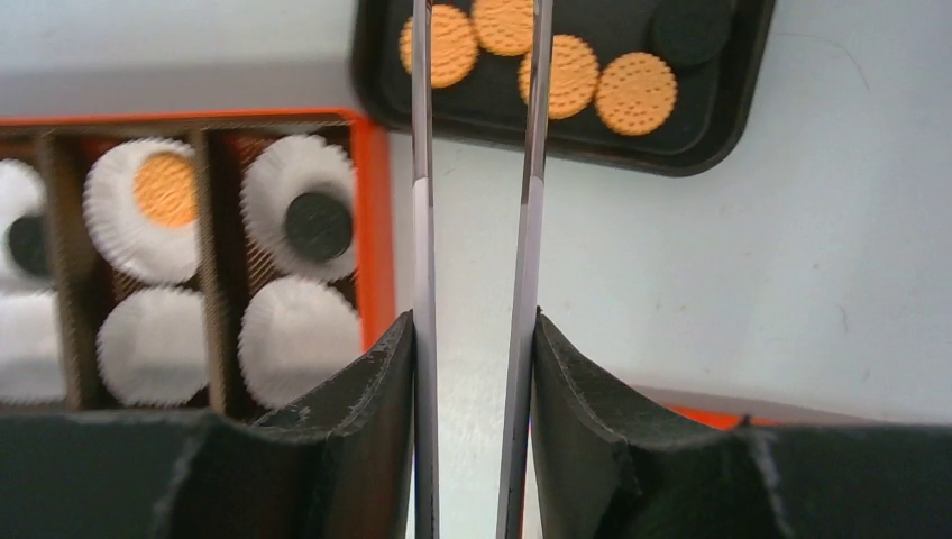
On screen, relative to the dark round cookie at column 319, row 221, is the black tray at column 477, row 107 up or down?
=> Up.
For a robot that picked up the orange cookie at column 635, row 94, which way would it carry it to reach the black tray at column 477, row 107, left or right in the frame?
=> Left.
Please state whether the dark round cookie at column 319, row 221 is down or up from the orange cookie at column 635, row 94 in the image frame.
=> Down.
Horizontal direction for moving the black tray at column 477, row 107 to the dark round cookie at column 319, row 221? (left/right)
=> Left.
